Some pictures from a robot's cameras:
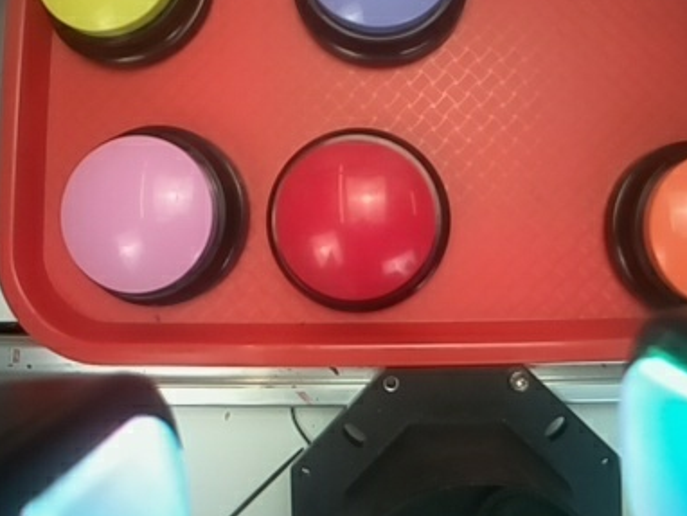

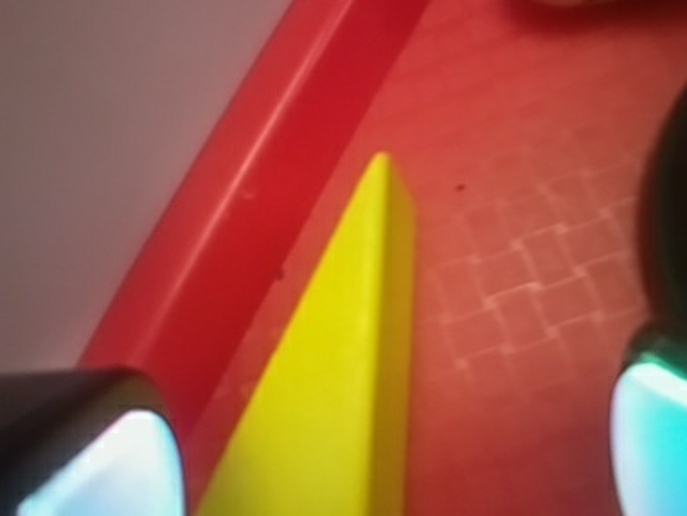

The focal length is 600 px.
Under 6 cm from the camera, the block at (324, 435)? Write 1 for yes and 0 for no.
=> 0
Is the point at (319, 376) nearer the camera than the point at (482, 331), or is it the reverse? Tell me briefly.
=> the point at (319, 376)
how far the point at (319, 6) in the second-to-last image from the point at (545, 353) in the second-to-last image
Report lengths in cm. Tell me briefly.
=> Roughly 19.3 cm.
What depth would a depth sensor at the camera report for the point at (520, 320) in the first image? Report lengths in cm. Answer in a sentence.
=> That's 28.5 cm.
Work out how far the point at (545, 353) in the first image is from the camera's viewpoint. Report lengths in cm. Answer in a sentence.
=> It's roughly 27.5 cm from the lens.
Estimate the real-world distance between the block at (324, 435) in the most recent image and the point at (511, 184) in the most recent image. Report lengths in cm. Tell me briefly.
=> 5.5 cm or so.
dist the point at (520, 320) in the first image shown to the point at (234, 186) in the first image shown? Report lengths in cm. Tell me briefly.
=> Approximately 15.2 cm.
